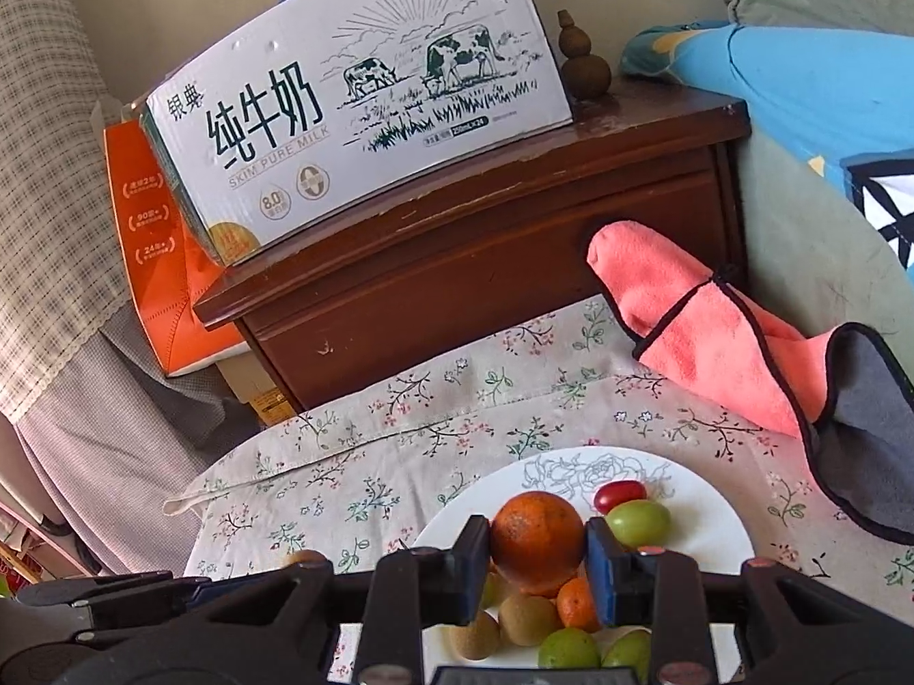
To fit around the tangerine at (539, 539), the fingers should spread 0.026 meters.
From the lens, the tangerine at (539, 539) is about 0.131 meters away.
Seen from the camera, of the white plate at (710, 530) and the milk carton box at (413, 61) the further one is the milk carton box.
